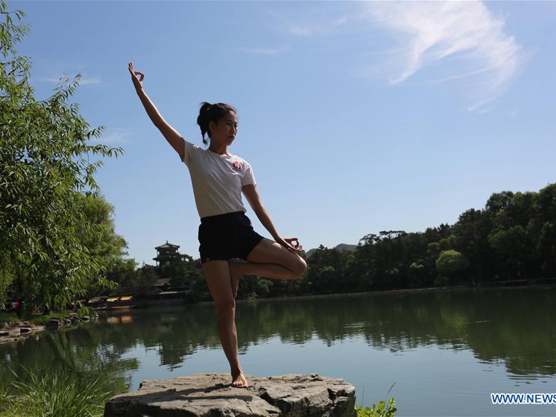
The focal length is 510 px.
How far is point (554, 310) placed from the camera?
60.8ft

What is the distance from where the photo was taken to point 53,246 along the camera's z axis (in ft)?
18.8

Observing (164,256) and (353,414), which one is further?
(164,256)

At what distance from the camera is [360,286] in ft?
155

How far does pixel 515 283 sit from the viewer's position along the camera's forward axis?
37.6 meters

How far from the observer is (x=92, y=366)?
1308 cm

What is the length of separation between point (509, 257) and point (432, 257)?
21.4 feet

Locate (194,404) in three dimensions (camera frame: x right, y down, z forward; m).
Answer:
(-0.43, 1.02, 2.67)

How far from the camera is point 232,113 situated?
3237mm

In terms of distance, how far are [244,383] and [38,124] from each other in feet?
14.4

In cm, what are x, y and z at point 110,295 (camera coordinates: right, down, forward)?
(-1692, 882, 5221)

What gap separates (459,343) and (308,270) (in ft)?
106

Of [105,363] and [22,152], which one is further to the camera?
[105,363]

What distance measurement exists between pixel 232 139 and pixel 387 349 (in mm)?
11407

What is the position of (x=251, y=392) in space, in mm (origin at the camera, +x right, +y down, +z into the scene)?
(-157, 1094, 3039)

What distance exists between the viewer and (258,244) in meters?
3.10

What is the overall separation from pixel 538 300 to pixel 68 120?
882 inches

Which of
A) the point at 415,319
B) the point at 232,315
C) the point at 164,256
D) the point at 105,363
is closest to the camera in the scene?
the point at 232,315

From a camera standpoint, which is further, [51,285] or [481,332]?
[481,332]

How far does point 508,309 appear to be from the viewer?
2025 cm

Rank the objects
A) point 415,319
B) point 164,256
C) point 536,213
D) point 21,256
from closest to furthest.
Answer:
point 21,256 < point 415,319 < point 536,213 < point 164,256

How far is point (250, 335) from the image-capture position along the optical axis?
19.3 meters

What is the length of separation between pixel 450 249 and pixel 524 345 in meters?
30.9
